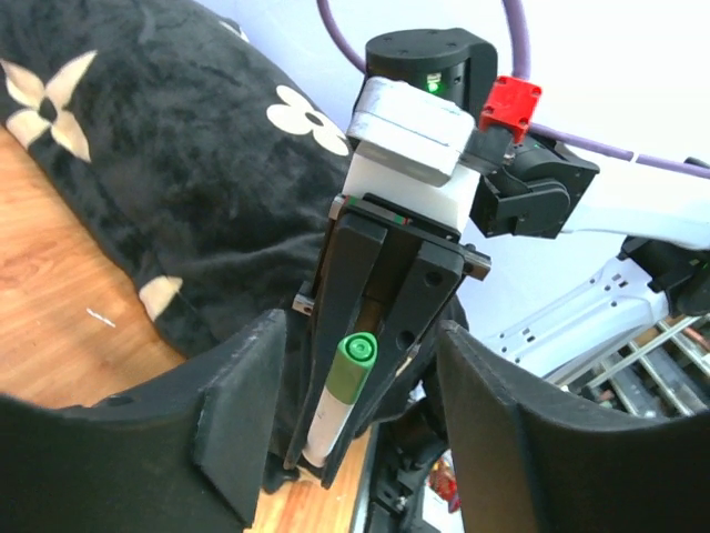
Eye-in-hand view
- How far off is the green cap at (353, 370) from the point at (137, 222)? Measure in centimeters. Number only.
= 36.1
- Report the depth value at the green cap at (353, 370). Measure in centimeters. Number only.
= 13.5
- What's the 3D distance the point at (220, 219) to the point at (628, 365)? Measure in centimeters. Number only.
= 493.8
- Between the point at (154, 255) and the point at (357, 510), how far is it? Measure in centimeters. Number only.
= 31.6
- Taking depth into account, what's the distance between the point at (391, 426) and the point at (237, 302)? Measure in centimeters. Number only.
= 25.8
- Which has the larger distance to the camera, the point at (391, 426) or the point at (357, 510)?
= point at (391, 426)
